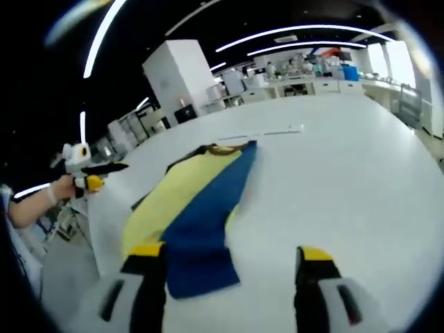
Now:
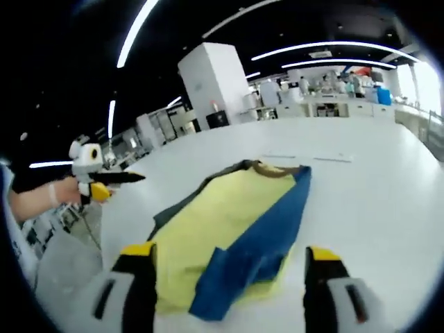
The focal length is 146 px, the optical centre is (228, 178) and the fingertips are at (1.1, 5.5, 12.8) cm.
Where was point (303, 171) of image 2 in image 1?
[249, 144]
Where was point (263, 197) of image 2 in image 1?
[212, 172]
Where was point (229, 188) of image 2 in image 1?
[185, 171]
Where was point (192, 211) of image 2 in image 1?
[155, 195]
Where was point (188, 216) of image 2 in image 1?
[151, 200]
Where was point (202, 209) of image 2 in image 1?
[164, 191]
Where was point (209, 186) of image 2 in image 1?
[169, 172]
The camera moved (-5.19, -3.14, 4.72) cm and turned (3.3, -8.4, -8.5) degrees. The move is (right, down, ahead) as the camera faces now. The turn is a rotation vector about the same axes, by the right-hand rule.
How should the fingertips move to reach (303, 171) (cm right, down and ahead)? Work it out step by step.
Match in image 1: (249, 144)
Lens distortion: too large to triangulate
Estimated depth ≈ 29.8 cm
Right of the camera ≈ 16.8 cm
Down from the camera ≈ -1.7 cm
From the fingertips = (right, down, depth) - fingertips = (16.8, -1.7, 29.8) - (1.1, 5.5, 12.8) = (15.7, -7.2, 17.0) cm
Between the fingers? no
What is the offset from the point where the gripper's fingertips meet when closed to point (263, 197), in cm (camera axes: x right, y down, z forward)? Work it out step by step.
Match in image 1: (212, 172)
Lens distortion: small
Without the rotation = (212, 172) rotated by (-3.3, 8.4, 8.5) degrees = (234, 180)
Disparity in x = 234 - 263 = -29 px
Pixels from centre = 234 - 228 = 6 px
Depth = (focal length × move right - pixels from centre × move ahead) / disparity = (146 × (-5.19) - 6 × 4.72) / (-29) = (-757.74 - 28.32) / (-29) = -786.06 / (-29) = 27.1 cm
Right of the camera = (x - centre x) × depth / focal length = (263 - 228) × 27.1 / 146 = 6.5 cm
Down from the camera = (y - centre y) × depth / focal length = (197 - 178) × 27.1 / 146 = 3.5 cm
From the fingertips = (right, down, depth) - fingertips = (6.5, 3.5, 27.1) - (1.1, 5.5, 12.8) = (5.4, -2.0, 14.3) cm
Between the fingers? no
